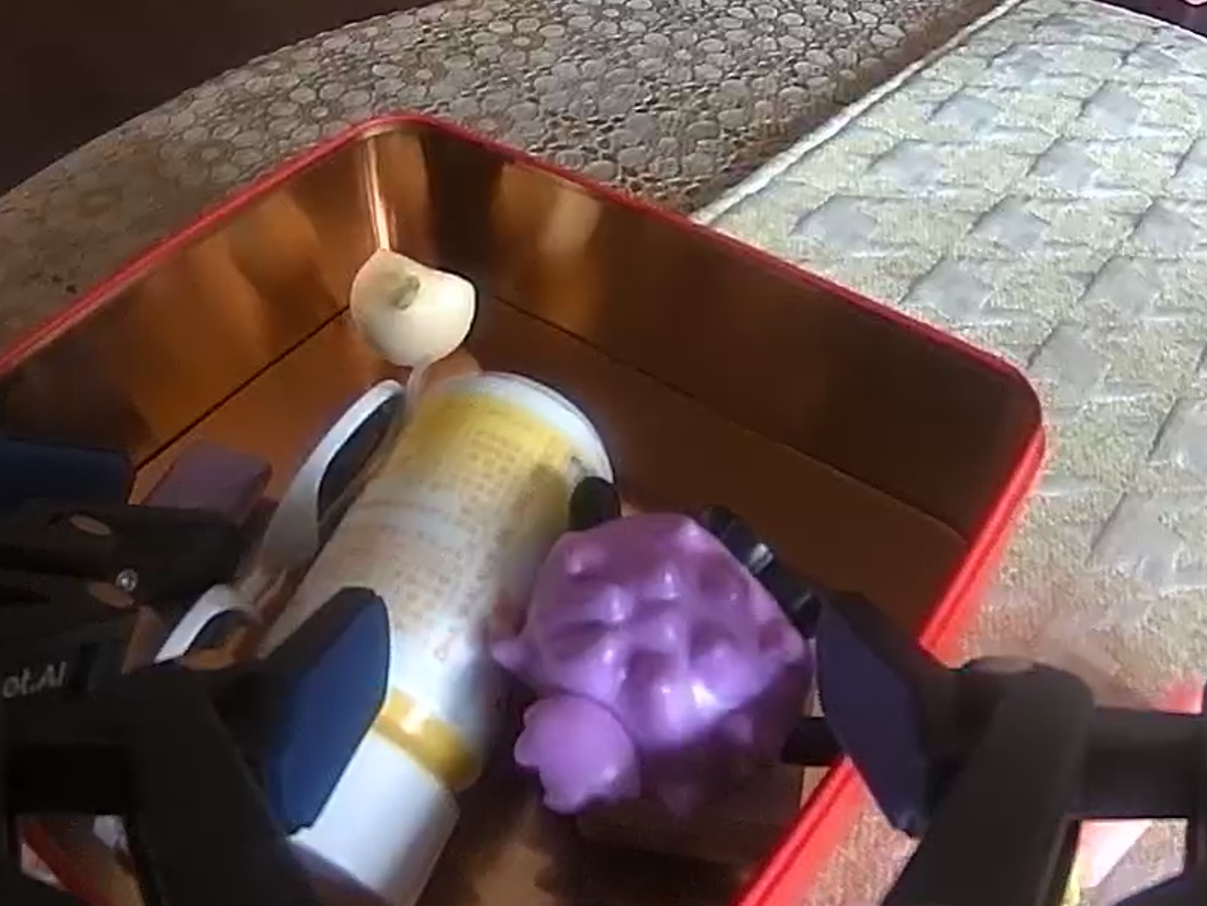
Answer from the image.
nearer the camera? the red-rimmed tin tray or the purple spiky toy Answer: the purple spiky toy
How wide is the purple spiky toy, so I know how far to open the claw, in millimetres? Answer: 47 millimetres
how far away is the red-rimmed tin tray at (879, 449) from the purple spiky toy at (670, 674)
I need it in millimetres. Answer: 100 millimetres
